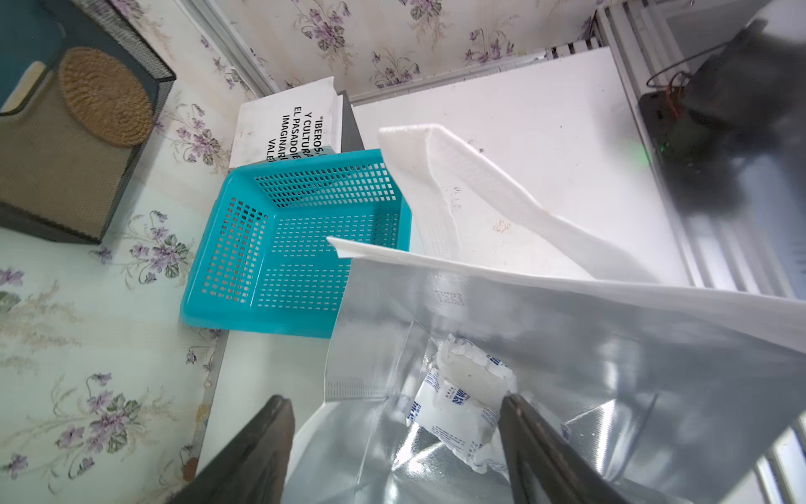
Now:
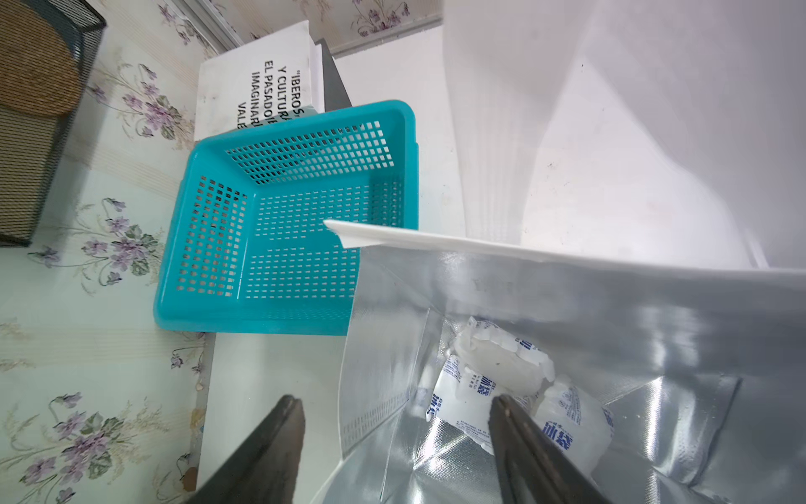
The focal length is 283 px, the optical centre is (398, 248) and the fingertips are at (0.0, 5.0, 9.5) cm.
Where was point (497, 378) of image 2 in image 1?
[470, 390]
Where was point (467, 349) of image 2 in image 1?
[445, 362]
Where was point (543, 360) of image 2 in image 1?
[507, 374]
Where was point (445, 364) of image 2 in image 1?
[426, 375]
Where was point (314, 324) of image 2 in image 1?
[315, 329]
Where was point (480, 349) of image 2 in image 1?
[456, 362]
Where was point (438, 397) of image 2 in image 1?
[418, 403]
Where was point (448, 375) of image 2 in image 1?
[428, 385]
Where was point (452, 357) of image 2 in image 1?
[433, 370]
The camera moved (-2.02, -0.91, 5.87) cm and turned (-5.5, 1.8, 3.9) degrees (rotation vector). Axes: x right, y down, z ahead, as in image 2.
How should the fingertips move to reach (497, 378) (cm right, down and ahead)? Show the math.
In image 1: (470, 390)
Lens distortion: small
Without the rotation = (470, 390) rotated by (5.5, -1.8, -3.9) degrees = (466, 352)
Parallax in x = 466 − 497 = -31 px
Pixels from centre = 466 − 398 = 68 px
Depth = (focal length × move right − pixels from centre × move ahead) ÷ parallax = (283 × (-2.02) − 68 × 5.87) ÷ (-31) = (-571.66 − 399.16) ÷ (-31) = -970.82 ÷ (-31) = 31.3 cm
Right of the camera ≈ 11.0 cm
Down from the camera ≈ 13.5 cm
Offset = (right, down, depth) − fingertips = (11.0, 13.5, 31.3) − (0.0, 5.0, 9.5) = (11.0, 8.5, 21.8) cm
Would closing now pinch that exact spot? no
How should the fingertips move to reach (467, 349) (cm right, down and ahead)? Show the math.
In image 1: (445, 362)
Lens distortion: small
Without the rotation = (445, 362) rotated by (5.5, -1.8, -3.9) degrees = (441, 328)
Parallax in x = 441 − 467 = -26 px
Pixels from centre = 441 − 398 = 43 px
Depth = (focal length × move right − pixels from centre × move ahead) ÷ parallax = (283 × (-2.02) − 43 × 5.87) ÷ (-26) = (-571.66 − 252.41) ÷ (-26) = -824.07 ÷ (-26) = 31.7 cm
Right of the camera ≈ 7.7 cm
Down from the camera ≈ 10.6 cm
Offset = (right, down, depth) − fingertips = (7.7, 10.6, 31.7) − (0.0, 5.0, 9.5) = (7.7, 5.6, 22.2) cm
Would closing now pinch that exact spot? no
